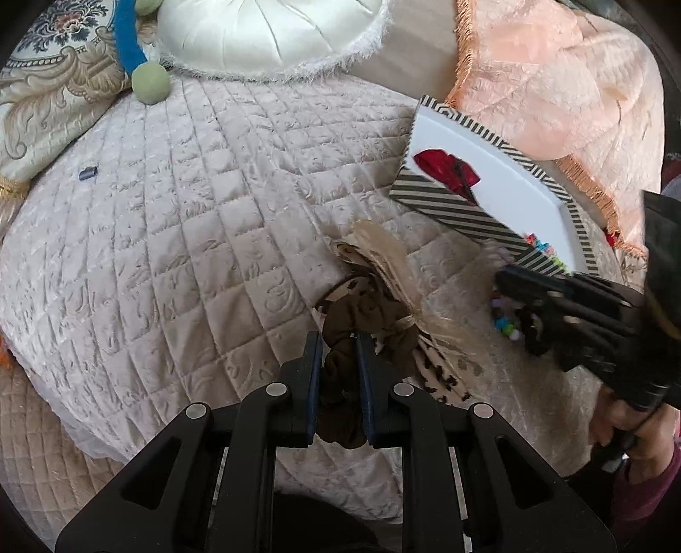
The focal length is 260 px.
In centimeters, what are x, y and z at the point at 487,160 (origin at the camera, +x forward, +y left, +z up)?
(32.1, -22.7, 18.0)

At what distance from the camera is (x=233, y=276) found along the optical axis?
0.160 m

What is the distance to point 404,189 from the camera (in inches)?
8.40

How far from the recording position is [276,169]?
0.682 feet

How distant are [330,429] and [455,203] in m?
0.195

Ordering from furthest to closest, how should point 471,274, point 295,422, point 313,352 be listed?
point 471,274 > point 313,352 > point 295,422

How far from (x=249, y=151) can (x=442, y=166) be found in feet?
0.648

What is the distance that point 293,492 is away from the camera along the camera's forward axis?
0.409 feet

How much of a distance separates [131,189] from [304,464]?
0.257 meters

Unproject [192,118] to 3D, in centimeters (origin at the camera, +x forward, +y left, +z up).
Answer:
(22.9, 16.7, 18.7)

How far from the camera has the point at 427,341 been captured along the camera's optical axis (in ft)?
0.478

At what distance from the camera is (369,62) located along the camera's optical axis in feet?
1.255

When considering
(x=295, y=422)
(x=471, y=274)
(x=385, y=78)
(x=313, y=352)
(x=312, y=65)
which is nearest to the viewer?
(x=295, y=422)

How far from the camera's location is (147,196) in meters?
0.173

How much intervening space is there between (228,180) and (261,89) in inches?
7.78

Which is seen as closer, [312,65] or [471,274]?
[471,274]

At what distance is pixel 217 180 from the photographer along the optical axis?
193mm

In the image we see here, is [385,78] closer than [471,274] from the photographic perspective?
No

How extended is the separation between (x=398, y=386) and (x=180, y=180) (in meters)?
0.224

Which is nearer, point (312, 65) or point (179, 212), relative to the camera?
point (179, 212)

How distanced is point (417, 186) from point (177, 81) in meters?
0.400

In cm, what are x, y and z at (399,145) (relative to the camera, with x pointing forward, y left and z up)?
(28.2, -7.5, 16.1)

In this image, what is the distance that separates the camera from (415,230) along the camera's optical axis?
21.9 cm
